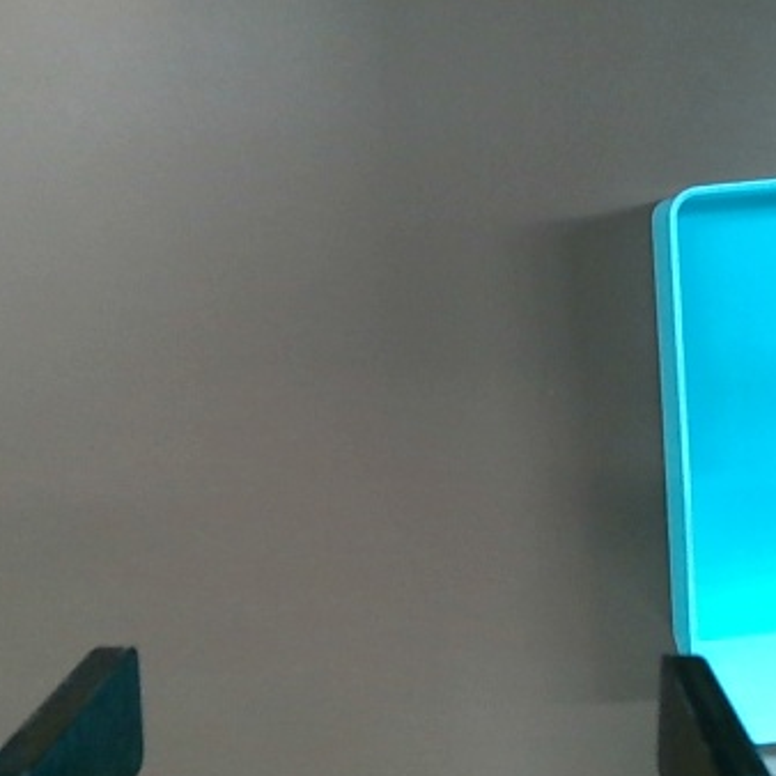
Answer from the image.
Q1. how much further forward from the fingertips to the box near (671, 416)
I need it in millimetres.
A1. 375 mm.

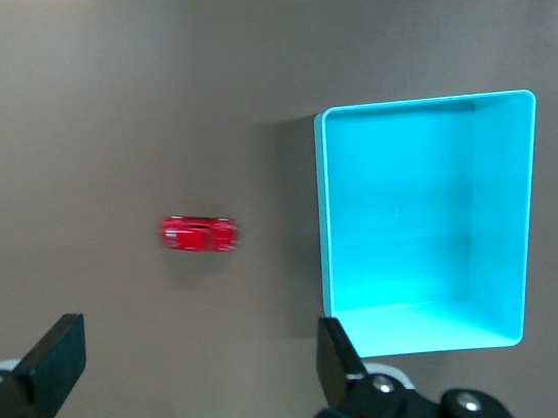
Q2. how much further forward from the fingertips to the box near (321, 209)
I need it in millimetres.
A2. 383 mm.

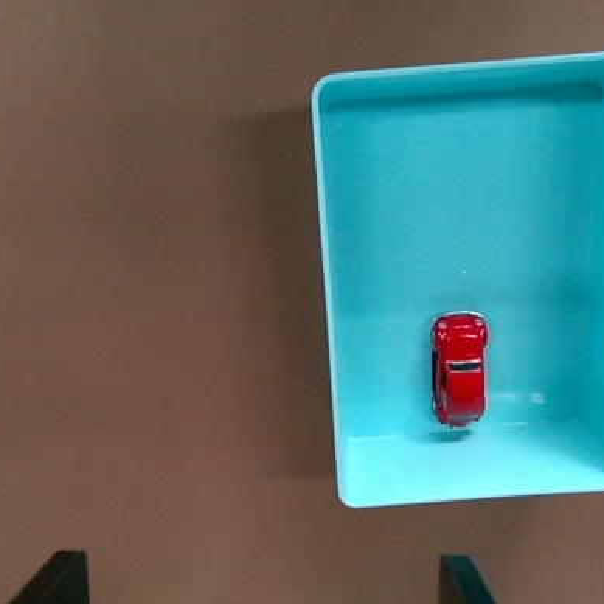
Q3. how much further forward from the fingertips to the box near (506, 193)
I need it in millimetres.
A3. 348 mm.

